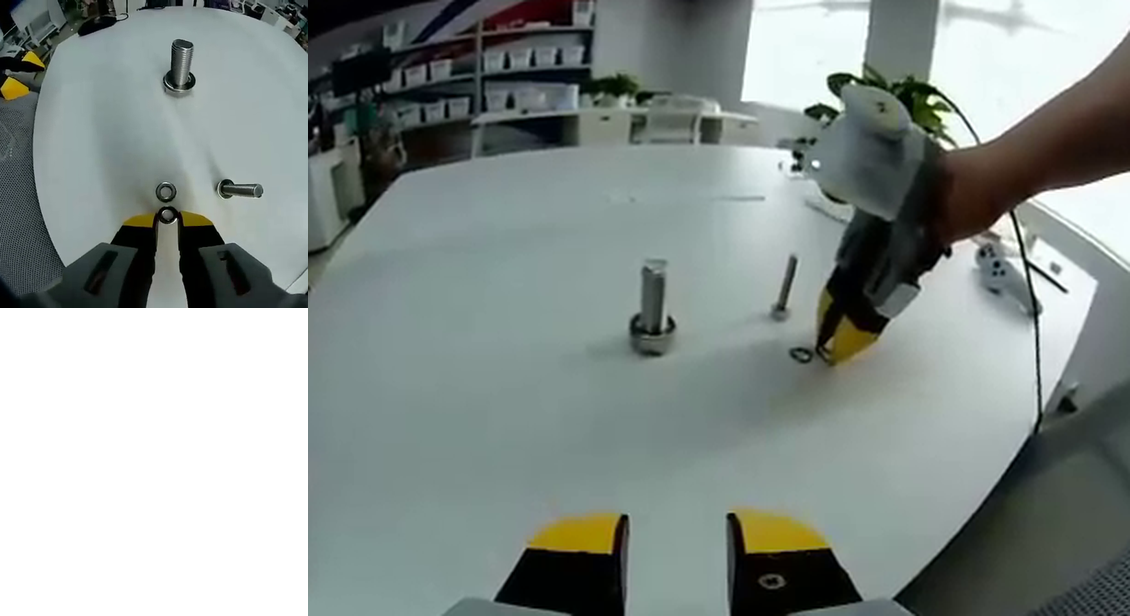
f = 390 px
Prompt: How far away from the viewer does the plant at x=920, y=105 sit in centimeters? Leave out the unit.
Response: 82.2

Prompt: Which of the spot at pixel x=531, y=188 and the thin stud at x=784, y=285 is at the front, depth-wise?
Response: thin stud at x=784, y=285

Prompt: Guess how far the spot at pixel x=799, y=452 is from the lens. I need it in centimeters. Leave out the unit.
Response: 22.9

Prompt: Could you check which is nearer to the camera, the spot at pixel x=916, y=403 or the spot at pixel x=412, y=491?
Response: spot at pixel x=412, y=491

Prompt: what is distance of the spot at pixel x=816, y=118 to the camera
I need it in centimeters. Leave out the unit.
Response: 92.1

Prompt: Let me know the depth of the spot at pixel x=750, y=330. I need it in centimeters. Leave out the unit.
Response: 33.6

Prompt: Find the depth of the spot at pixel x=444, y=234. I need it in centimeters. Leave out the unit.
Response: 43.3

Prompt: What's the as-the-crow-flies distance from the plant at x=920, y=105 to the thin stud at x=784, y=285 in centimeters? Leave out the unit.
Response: 84.9

